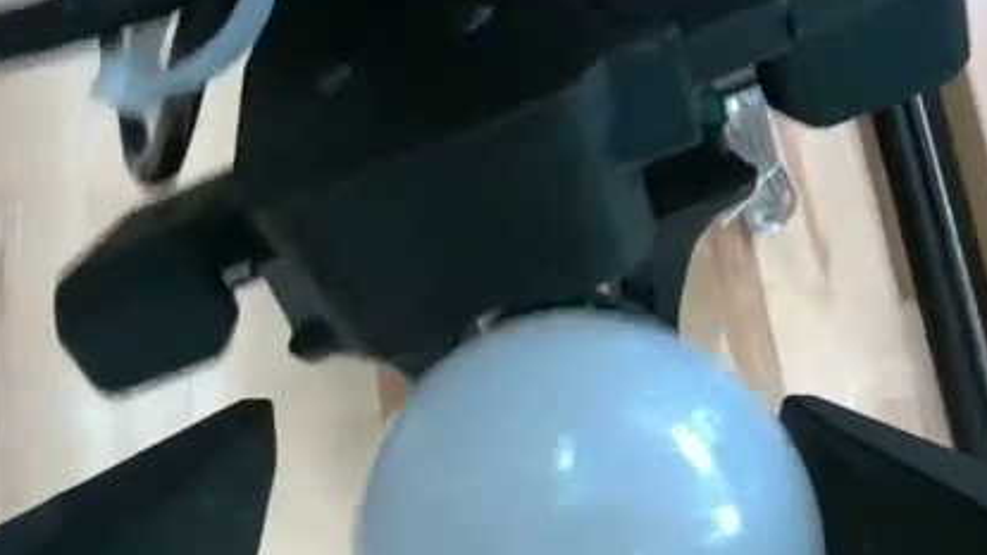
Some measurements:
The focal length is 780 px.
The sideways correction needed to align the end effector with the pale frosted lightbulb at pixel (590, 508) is 0.2cm right.
